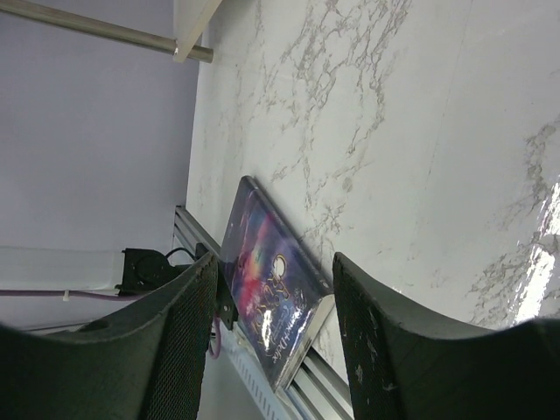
the point at <269, 50> depth estimate = 0.43 meters
closest between the point at <31, 108> and the point at <188, 80> = The point at <31, 108>
the point at <148, 245>/the point at <207, 96> farther from lens = The point at <148, 245>
the point at <353, 177> range from camera = 0.30 meters
